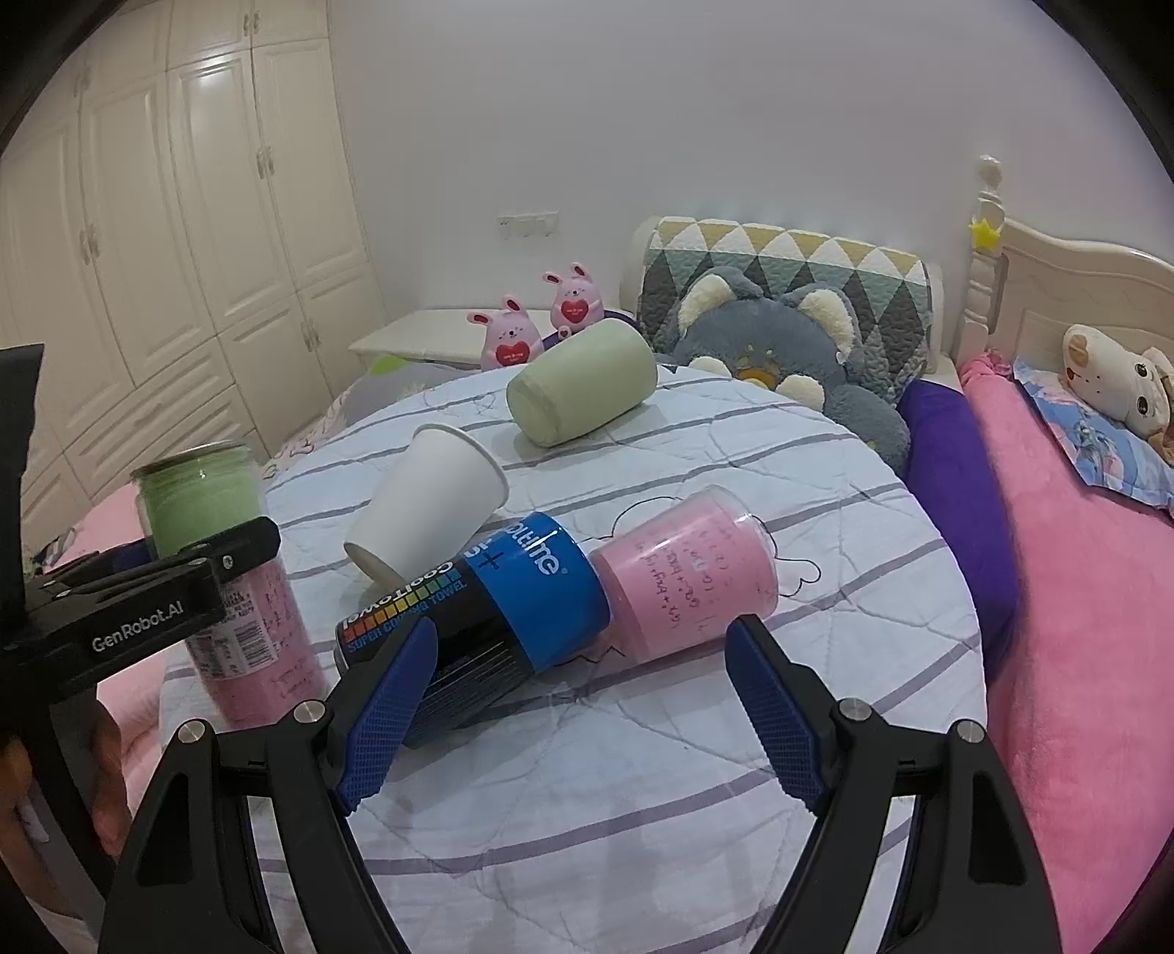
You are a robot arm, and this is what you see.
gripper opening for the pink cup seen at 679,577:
7.2 cm
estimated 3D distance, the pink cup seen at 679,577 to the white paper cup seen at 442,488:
13.6 cm
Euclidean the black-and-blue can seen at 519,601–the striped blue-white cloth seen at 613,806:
9.2 cm
